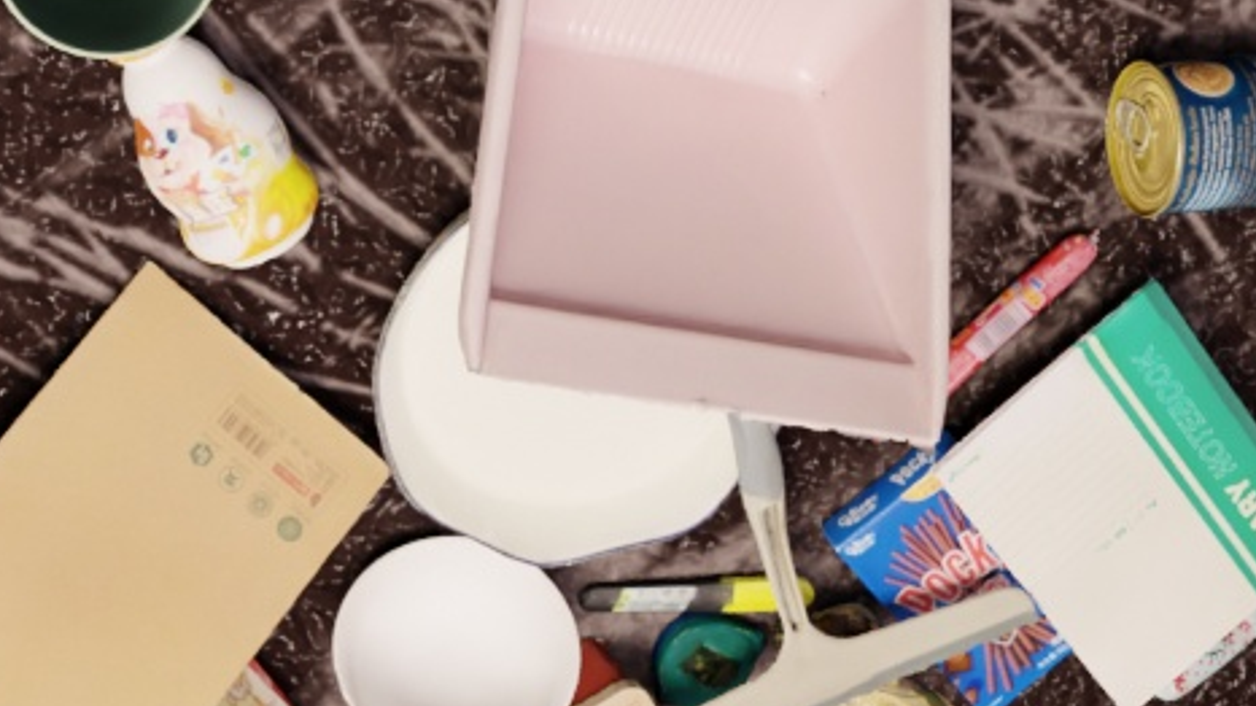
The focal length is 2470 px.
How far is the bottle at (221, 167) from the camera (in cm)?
105.3
